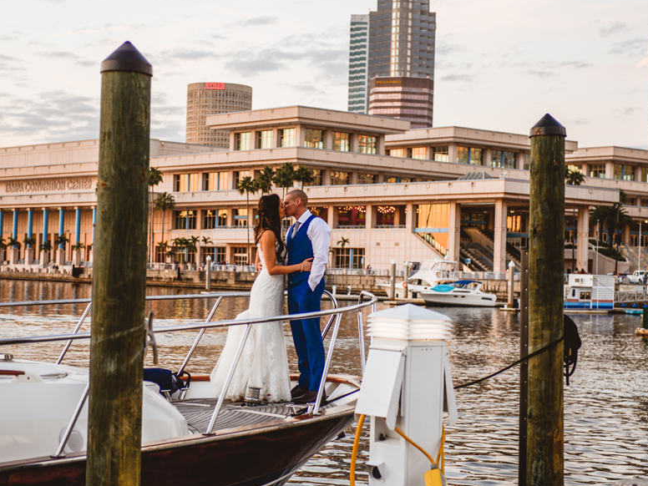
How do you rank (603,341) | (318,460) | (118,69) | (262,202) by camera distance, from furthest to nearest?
(603,341) → (318,460) → (262,202) → (118,69)

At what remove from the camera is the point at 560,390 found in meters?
7.14

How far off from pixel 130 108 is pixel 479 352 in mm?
26321

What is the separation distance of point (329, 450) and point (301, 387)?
5.29 m

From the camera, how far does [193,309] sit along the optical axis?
5471 cm

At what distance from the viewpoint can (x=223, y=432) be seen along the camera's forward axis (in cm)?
654

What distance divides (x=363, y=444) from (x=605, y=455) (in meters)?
3.67

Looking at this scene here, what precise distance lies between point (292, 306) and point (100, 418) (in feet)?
13.9

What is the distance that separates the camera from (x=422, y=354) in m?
6.03

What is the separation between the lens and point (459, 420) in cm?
1690

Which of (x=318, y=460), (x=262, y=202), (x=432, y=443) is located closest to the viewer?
(x=432, y=443)

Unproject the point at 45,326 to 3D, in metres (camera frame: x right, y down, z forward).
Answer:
(-10.19, 3.04, 34.56)

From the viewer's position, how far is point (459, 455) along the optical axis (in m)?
13.8

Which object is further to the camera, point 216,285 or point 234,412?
point 216,285

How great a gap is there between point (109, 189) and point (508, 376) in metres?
20.8

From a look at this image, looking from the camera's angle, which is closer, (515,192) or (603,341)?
(603,341)

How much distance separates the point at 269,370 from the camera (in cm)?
847

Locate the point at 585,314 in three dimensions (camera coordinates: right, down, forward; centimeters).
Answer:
(1634, 446, 5887)

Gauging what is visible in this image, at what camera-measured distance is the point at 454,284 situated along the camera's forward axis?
6389 centimetres

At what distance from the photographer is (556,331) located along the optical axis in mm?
7094

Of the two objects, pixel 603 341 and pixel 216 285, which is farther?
pixel 216 285

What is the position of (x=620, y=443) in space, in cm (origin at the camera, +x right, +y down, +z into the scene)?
(474, 322, 1511)

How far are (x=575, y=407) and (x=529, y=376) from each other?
12647 millimetres
